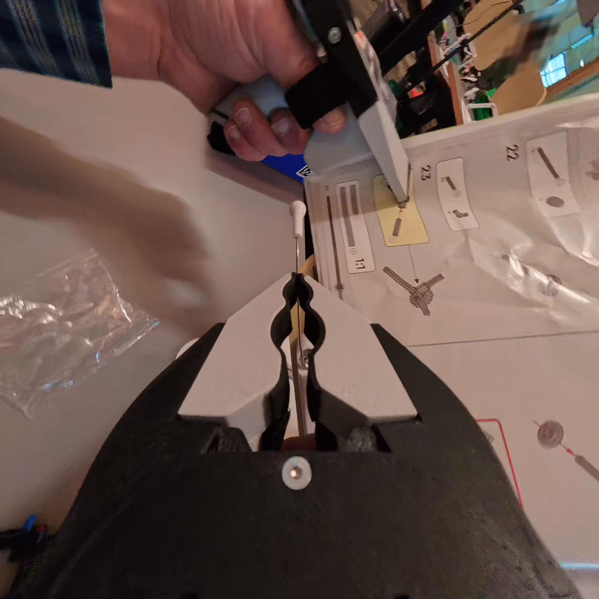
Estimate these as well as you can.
The pale table @ (97, 158) appears at a camera distance of 0.247 meters.
Measured point to point, the point at (249, 52) and the pale table @ (97, 158) are 0.198 meters apart.
Looking through the camera, the point at (164, 329) is about 0.261 meters away.
The camera sees the point at (138, 358) at a depth of 0.242 meters.
